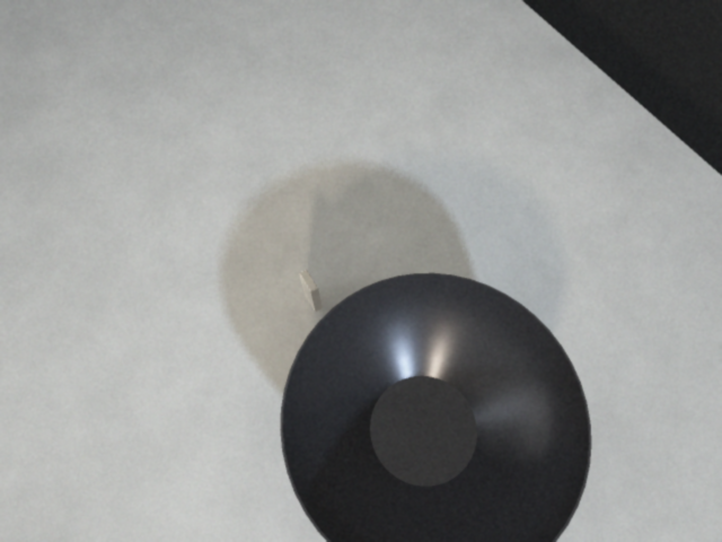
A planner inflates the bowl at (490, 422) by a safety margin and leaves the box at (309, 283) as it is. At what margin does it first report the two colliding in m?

0.034

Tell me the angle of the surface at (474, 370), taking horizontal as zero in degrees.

42

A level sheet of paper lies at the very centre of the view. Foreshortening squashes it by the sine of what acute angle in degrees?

67

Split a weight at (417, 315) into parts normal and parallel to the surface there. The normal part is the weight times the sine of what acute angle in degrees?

41

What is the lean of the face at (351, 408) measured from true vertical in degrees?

48

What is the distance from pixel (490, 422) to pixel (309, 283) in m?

0.177

